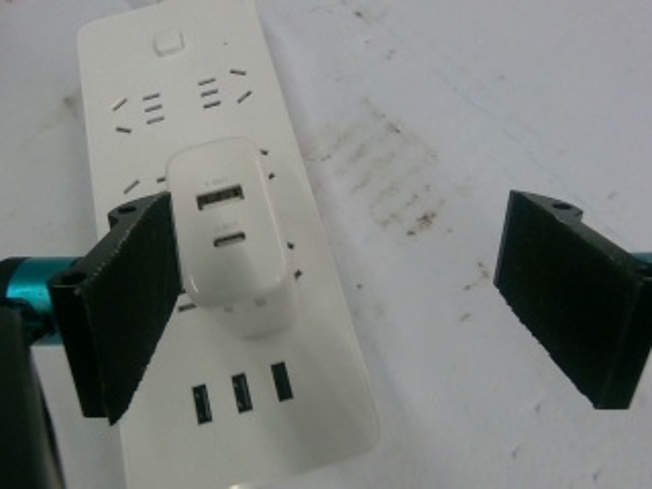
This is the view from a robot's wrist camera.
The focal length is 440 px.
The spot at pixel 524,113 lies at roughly 217 millimeters from the camera.
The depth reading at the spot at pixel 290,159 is 178 millimeters.
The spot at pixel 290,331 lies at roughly 154 millimeters from the camera.
